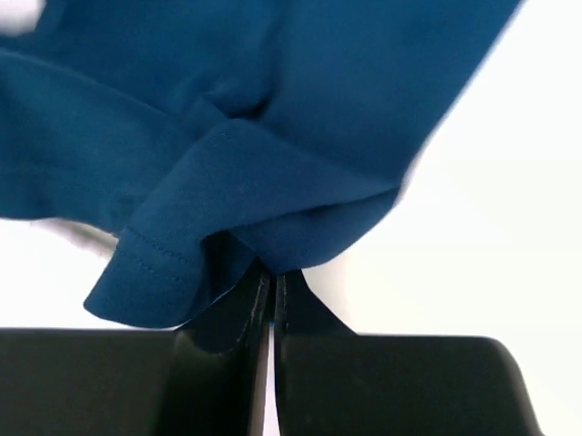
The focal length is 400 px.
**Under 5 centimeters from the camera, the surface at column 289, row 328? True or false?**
False

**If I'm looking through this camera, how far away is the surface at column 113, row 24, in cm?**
Around 18.9 centimeters

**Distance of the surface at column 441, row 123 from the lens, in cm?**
Around 18.9 centimeters

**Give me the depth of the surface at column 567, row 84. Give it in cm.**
Around 17.5 centimeters

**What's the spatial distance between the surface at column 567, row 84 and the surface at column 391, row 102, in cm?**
Around 7.8 centimeters

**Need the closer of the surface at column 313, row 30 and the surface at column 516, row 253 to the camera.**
The surface at column 313, row 30

